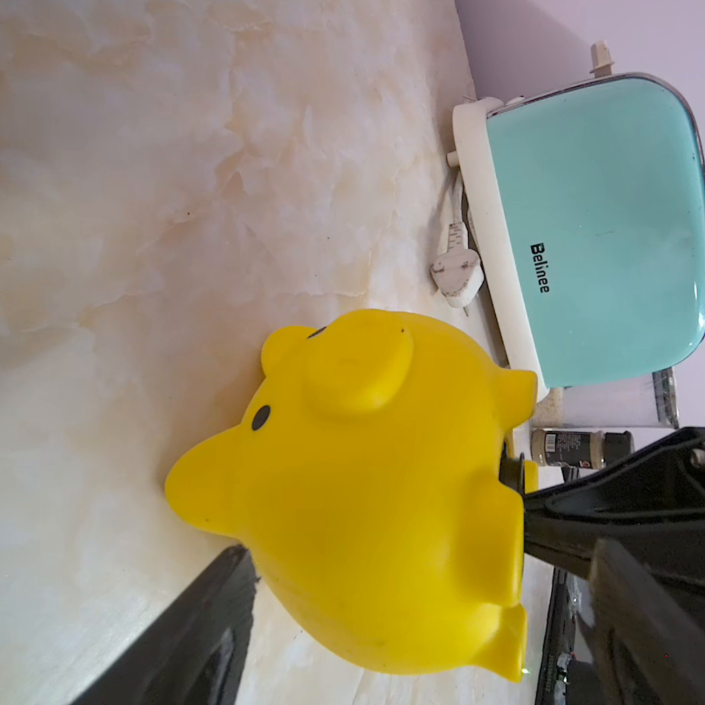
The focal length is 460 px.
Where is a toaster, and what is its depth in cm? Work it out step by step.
Location: (601, 225)
Endpoints: (560, 89), (629, 377)
Apparent size = √((629 − 560)² + (377 − 89)²) = 296 px
Actual size ≈ 25.4 cm
Distance = focal length × actual size ÷ apparent size = 460 × 25.4 ÷ 296 = 39.5 cm
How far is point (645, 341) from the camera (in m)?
0.422
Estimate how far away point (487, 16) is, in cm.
55.2
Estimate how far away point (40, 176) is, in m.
0.128
